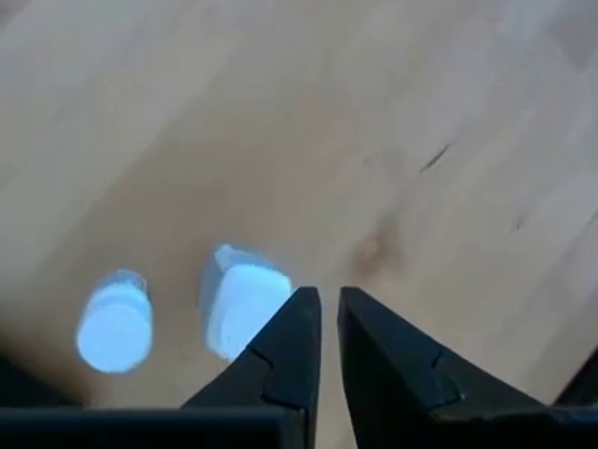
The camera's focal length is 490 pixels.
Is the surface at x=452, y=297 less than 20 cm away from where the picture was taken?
No.
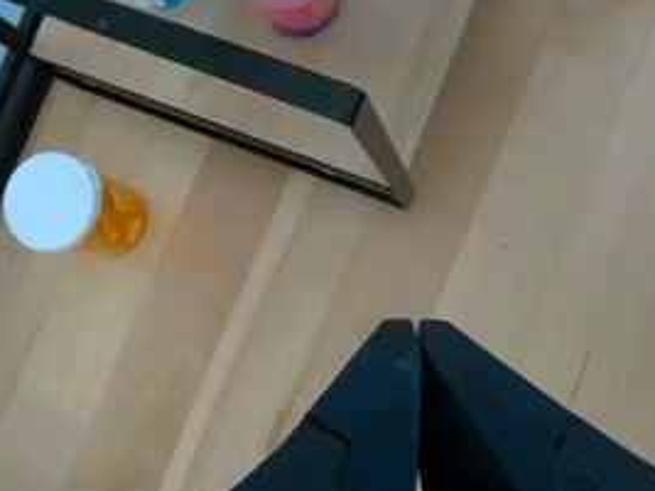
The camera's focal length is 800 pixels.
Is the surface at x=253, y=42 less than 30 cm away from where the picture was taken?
No.
